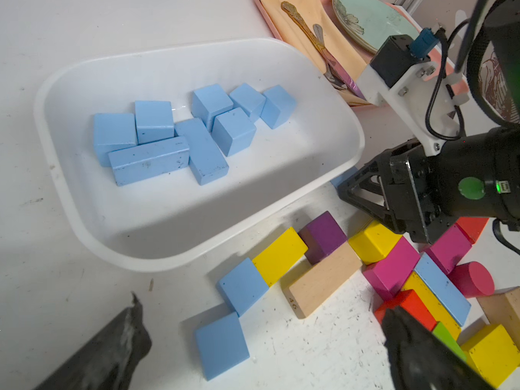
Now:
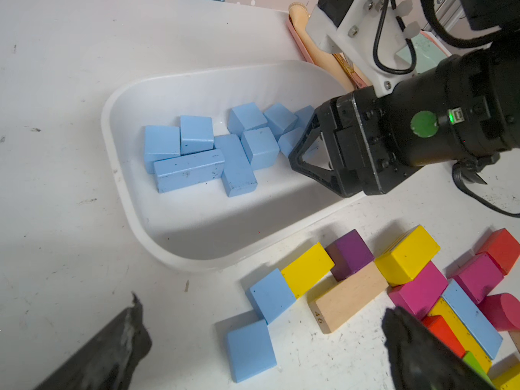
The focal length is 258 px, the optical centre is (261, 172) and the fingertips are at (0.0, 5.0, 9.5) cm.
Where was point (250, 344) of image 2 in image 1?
[221, 339]
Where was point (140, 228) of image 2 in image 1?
[85, 231]
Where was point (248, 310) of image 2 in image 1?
[219, 304]
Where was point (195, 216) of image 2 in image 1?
[159, 209]
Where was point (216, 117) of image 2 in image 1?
[176, 101]
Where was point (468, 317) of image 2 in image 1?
[438, 288]
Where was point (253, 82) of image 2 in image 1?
[216, 62]
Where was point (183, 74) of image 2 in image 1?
[133, 53]
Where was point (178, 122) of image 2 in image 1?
[133, 109]
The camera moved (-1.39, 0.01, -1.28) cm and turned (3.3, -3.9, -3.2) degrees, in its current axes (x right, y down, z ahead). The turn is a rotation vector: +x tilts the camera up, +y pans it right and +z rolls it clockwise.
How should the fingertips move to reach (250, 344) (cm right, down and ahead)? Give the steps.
Same point in image 1: (221, 339)
Lens distortion: small
Without the rotation = (221, 339) rotated by (-3.3, 3.9, 3.2) degrees = (228, 357)
Shift in x = 228 - 250 = -22 px
Pixels from centre = 228 - 261 = -33 px
Depth = (focal length × move right - pixels from centre × move ahead) / shift = (258 × (-1.39) - (-33) × (-1.28)) / (-22) = (-358.62 - 42.24) / (-22) = -400.86 / (-22) = 18.2 cm
Right of the camera ≈ -0.8 cm
Down from the camera ≈ 11.4 cm
Offset = (right, down, depth) - fingertips = (-0.8, 11.4, 18.2) - (0.0, 5.0, 9.5) = (-0.8, 6.4, 8.7) cm
Would closing now pinch that exact spot? no
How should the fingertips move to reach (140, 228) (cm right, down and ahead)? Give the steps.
Same point in image 1: (85, 231)
Lens distortion: small
Without the rotation = (85, 231) rotated by (-3.3, 3.9, 3.2) degrees = (104, 235)
Shift in x = 104 - 140 = -36 px
Pixels from centre = 104 - 261 = -157 px
Depth = (focal length × move right - pixels from centre × move ahead) / shift = (258 × (-1.39) - (-157) × (-1.28)) / (-36) = (-358.62 - 200.96) / (-36) = -559.58 / (-36) = 15.5 cm
Right of the camera ≈ -7.3 cm
Down from the camera ≈ 3.2 cm
Offset = (right, down, depth) - fingertips = (-7.3, 3.2, 15.5) - (0.0, 5.0, 9.5) = (-7.3, -1.8, 6.0) cm
Would closing now pinch that exact spot? no
